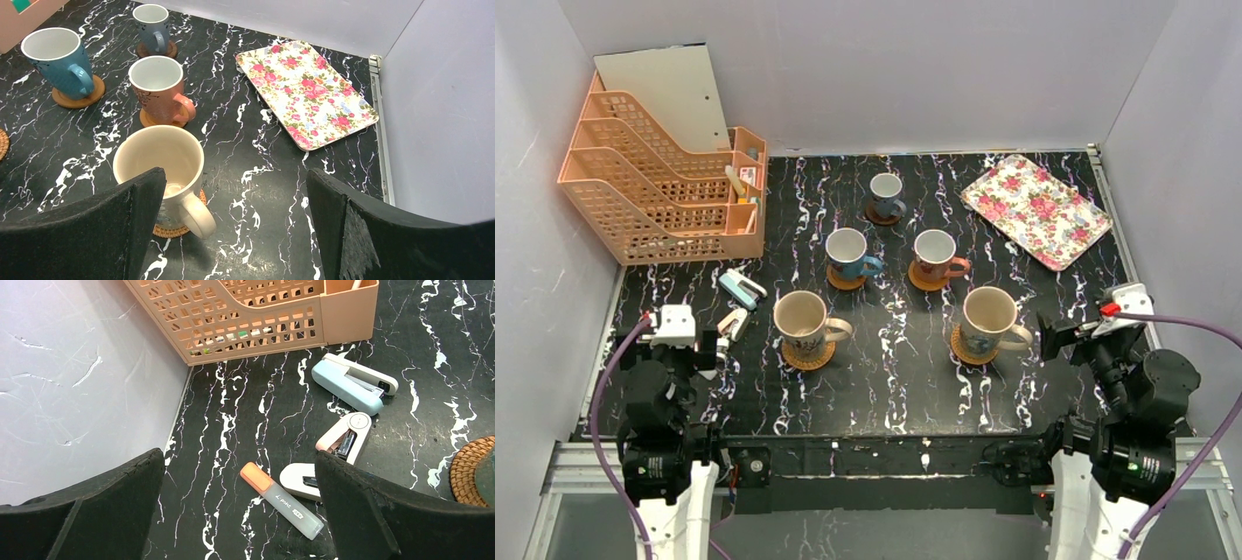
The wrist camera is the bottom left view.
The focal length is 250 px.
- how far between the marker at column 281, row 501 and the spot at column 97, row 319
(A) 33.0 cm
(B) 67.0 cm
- (A)
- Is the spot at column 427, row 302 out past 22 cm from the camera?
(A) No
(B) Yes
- (B)
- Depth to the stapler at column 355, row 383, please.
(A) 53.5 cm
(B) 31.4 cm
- (B)
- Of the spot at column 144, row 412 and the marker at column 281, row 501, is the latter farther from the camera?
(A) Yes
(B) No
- (B)
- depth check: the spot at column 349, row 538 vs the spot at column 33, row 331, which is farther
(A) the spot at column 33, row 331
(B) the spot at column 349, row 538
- (A)
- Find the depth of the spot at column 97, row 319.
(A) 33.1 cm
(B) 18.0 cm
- (A)
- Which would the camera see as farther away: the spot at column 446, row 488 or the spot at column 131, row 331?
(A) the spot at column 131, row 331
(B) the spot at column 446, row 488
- (A)
